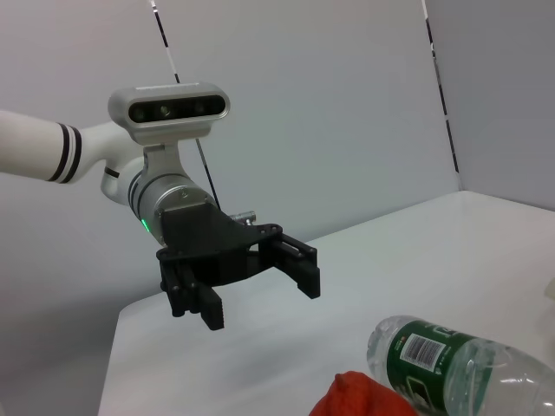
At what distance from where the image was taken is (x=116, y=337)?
2.260 feet

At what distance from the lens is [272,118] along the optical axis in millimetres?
823

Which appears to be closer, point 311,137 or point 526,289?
point 526,289

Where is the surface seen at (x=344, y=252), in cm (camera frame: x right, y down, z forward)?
(8.9, 6.3, 75.7)

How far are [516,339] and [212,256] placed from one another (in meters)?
0.27

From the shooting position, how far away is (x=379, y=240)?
76.6 centimetres

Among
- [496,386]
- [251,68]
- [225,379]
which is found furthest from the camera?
[251,68]

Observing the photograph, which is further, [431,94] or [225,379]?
[431,94]

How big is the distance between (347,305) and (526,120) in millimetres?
348

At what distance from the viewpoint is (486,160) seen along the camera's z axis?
80.6cm

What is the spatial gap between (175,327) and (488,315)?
37.3cm

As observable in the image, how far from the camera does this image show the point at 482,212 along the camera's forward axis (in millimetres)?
762

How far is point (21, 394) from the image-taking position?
2.740 ft

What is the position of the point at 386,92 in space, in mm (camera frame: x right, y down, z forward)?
(165, -188, 843)

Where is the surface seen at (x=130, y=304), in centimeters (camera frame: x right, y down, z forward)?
(-23.0, 14.4, 79.6)

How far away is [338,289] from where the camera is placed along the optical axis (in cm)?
64.0

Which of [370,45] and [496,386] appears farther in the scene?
[370,45]

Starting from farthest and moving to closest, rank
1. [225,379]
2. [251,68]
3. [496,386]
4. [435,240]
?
[251,68] → [435,240] → [225,379] → [496,386]

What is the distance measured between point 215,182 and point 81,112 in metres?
0.22

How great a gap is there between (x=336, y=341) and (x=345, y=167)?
0.40 metres

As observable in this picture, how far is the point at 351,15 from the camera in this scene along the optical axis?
810mm

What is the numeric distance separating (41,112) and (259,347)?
1.577 ft

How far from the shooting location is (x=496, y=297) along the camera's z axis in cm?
52.3
